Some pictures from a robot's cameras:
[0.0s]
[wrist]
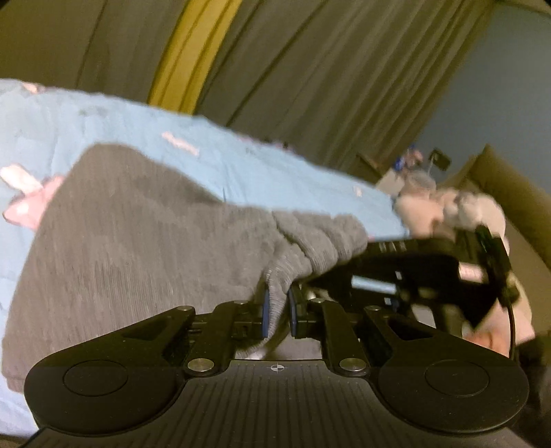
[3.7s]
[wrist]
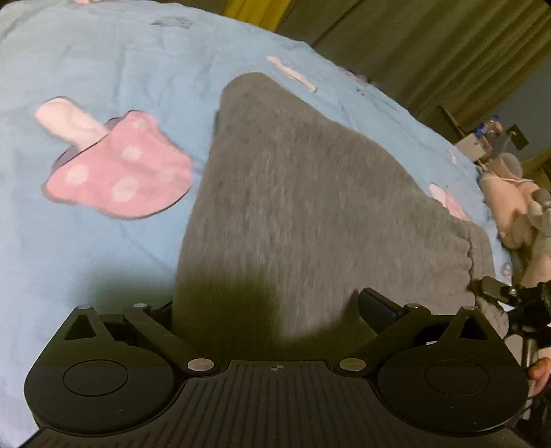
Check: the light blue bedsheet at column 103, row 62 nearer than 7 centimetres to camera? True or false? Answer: false
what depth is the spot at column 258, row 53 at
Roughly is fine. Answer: 31 centimetres
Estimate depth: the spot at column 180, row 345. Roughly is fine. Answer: 7 centimetres
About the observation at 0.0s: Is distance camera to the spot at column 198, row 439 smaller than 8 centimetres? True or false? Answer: true
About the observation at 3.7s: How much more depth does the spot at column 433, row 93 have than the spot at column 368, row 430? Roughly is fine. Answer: 108 centimetres
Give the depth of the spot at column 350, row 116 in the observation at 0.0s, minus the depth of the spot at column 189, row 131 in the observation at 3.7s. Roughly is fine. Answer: 119 centimetres
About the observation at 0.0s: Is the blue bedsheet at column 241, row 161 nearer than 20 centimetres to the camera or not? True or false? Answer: false
